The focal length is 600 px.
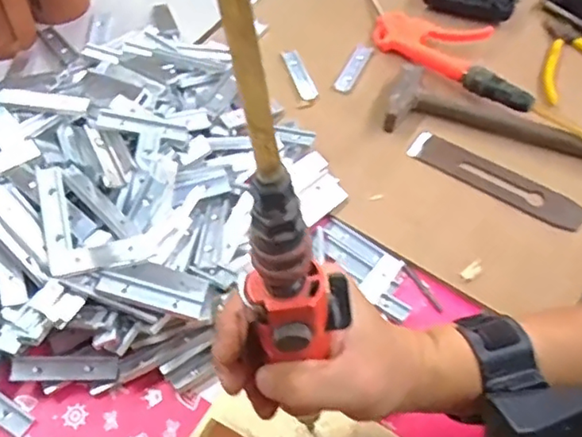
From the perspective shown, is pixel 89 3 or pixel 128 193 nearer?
pixel 128 193

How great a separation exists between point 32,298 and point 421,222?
33.8 centimetres

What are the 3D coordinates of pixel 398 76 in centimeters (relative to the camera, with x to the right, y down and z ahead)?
(11.5, -15.2, 64.4)

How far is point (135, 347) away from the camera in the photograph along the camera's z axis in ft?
1.558

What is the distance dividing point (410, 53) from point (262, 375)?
46.1 centimetres

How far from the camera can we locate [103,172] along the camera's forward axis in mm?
483

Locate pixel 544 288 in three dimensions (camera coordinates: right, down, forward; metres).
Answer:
(0.215, 0.060, 0.516)

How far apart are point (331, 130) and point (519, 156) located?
186mm

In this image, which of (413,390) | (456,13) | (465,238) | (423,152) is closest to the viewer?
(413,390)

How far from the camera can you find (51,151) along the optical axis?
1.643ft

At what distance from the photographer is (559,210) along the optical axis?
0.565m

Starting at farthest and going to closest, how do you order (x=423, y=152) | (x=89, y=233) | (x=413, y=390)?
(x=423, y=152) → (x=89, y=233) → (x=413, y=390)

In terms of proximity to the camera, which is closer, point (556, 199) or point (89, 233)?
point (89, 233)

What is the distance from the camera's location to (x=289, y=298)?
0.276 metres

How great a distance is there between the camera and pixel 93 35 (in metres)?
0.681

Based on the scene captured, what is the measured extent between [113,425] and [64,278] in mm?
121

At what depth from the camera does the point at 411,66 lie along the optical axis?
642 millimetres

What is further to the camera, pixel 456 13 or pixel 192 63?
pixel 456 13

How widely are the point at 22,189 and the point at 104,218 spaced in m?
0.067

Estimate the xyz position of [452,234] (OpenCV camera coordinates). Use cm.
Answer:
(14.6, 1.5, 54.6)

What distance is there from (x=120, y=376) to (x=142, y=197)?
14.6cm

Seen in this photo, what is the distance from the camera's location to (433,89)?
652 millimetres

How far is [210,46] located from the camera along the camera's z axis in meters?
0.657
